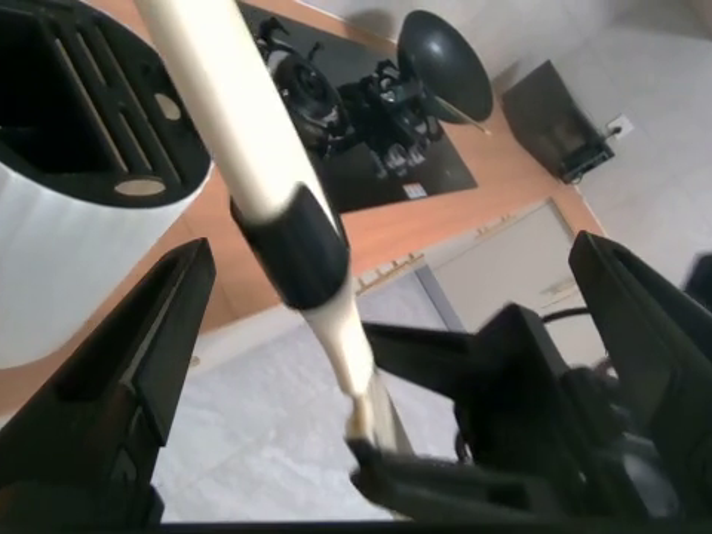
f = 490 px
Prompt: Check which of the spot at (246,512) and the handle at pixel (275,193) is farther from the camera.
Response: The spot at (246,512).

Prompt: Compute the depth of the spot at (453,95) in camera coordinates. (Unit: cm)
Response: Around 103.8cm.

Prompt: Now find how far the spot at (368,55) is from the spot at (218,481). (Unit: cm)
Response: Around 111.2cm.

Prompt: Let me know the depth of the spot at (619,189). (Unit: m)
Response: Around 1.907m.

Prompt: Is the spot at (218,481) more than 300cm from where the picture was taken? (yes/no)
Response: No.

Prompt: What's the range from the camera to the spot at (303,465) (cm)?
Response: Around 149.6cm.

